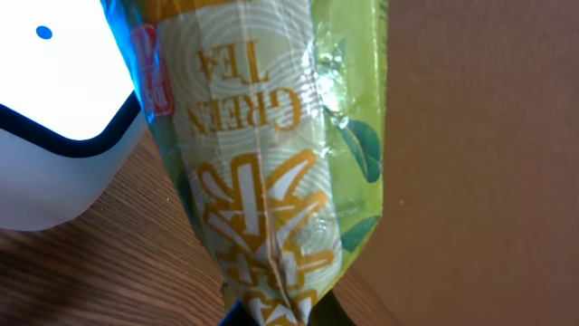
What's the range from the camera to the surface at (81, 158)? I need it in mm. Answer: Depth: 101 millimeters.
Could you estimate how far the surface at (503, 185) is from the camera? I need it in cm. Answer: Approximately 24.5 centimeters.
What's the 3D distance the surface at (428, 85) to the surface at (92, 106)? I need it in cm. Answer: They're about 19.1 centimeters apart.
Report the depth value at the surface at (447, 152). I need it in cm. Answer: Depth: 23.5 centimeters.
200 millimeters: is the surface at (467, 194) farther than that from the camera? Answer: Yes
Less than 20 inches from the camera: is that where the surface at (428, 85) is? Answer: Yes
